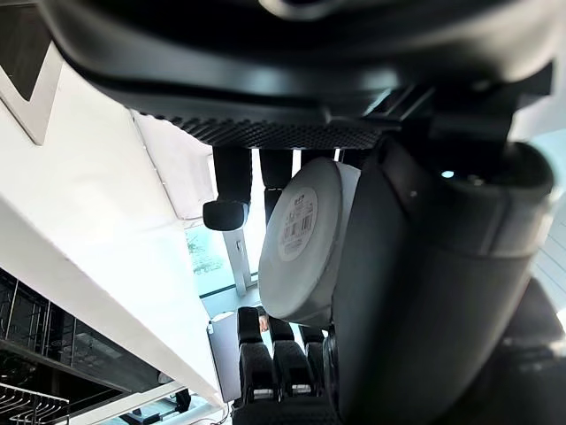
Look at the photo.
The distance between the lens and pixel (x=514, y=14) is 3 centimeters.
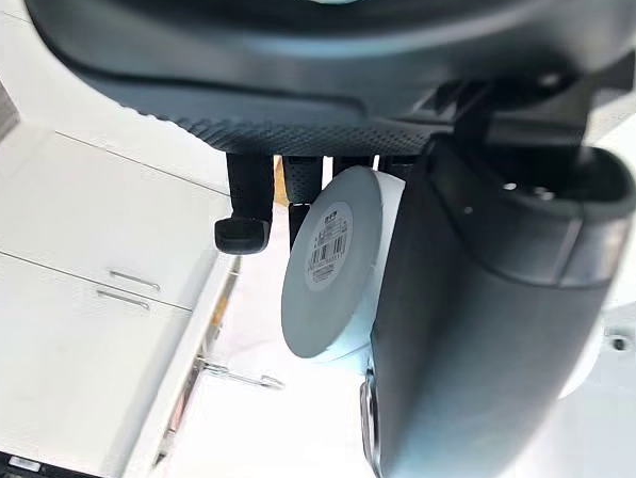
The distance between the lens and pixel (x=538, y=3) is 4 centimeters.
